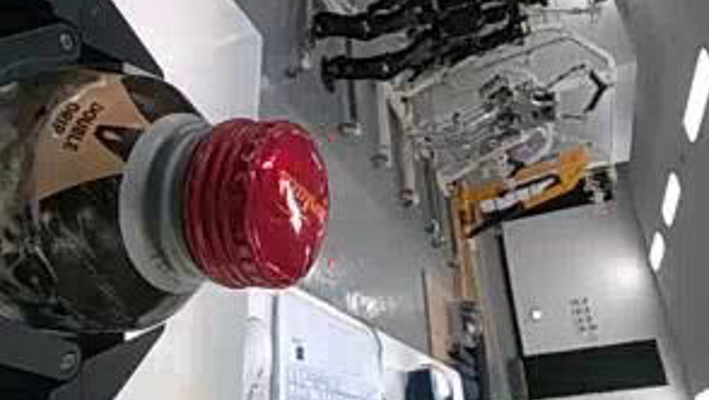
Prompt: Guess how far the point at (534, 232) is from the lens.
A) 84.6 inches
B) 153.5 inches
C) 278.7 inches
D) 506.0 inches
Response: C

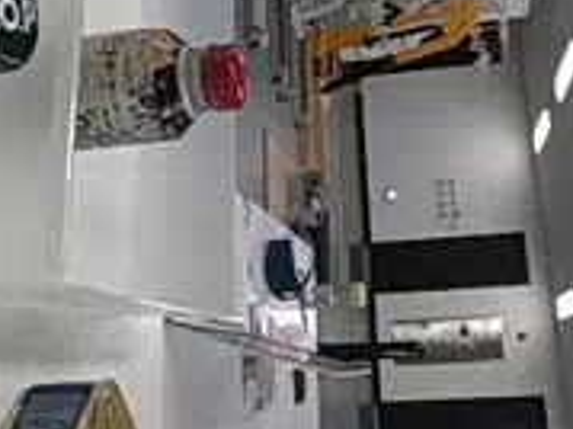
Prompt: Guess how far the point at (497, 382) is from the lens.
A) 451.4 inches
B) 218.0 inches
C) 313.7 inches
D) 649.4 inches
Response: C

